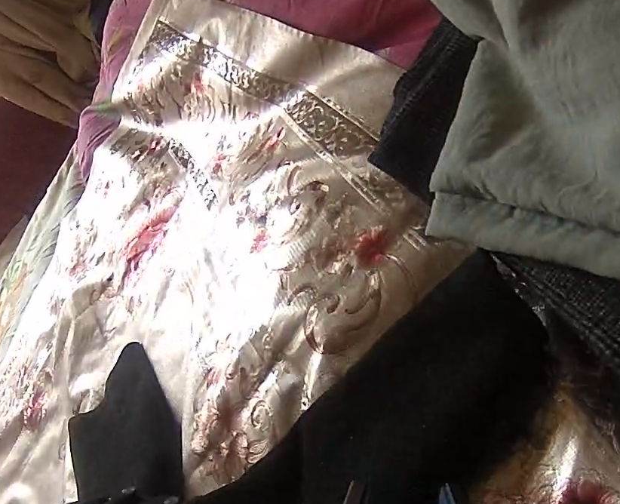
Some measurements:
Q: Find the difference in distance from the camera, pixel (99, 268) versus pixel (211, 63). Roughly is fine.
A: 11 cm
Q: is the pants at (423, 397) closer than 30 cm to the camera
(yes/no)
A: Yes
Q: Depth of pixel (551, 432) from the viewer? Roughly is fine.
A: 17 cm
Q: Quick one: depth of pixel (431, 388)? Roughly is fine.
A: 20 cm
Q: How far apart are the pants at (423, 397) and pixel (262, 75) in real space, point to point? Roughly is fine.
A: 33 cm
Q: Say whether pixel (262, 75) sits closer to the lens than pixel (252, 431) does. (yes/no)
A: No
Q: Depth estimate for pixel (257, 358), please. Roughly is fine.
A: 31 cm
